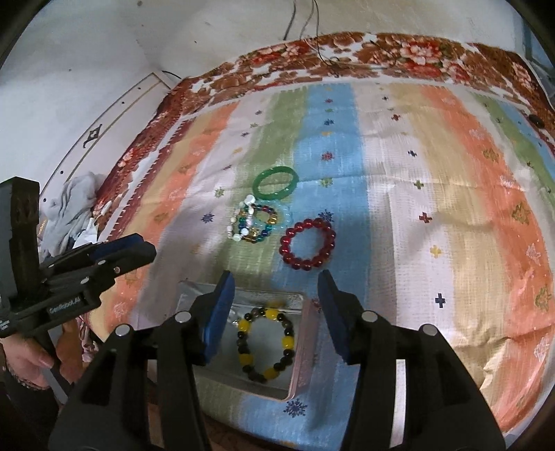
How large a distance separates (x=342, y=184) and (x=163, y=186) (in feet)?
1.343

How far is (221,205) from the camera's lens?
1.152 ft

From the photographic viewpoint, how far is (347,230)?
25.6 centimetres

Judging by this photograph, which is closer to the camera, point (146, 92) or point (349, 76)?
point (349, 76)

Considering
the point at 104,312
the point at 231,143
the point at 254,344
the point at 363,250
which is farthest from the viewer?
the point at 231,143

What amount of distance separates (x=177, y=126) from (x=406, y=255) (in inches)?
32.45

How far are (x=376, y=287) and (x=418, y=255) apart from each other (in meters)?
0.061

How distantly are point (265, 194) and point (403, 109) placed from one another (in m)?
0.355

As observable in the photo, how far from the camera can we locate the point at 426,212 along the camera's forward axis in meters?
0.235

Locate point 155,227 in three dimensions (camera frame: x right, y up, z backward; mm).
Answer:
(-244, -5, -378)

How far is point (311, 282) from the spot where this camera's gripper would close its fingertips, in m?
0.116

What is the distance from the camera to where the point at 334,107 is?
1.385ft

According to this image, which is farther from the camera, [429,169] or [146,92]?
[146,92]

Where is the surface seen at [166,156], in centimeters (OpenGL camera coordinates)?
(-33.3, 20.4, -55.7)

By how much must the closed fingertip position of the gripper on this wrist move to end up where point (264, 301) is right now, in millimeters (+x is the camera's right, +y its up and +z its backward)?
(-14, -41, -76)

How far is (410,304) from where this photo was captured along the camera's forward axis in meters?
0.170

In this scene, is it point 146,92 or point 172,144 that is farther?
point 146,92

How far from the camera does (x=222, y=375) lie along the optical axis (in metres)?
0.195

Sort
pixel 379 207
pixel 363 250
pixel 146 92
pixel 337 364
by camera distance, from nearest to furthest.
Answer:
pixel 337 364, pixel 363 250, pixel 379 207, pixel 146 92

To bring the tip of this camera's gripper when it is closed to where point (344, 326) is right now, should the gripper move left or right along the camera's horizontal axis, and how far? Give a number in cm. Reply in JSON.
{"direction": "right", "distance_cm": 2.5}

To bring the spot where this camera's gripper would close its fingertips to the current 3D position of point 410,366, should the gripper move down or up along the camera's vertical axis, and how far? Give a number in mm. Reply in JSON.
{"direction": "down", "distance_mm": 18}

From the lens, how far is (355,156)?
0.313m

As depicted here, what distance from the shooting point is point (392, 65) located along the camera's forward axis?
1.624 feet

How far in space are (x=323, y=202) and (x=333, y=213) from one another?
2.4cm

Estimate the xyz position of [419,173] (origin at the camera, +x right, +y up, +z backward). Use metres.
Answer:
(0.214, 0.077, -0.262)

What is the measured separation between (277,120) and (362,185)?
0.913ft

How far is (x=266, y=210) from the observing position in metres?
0.314
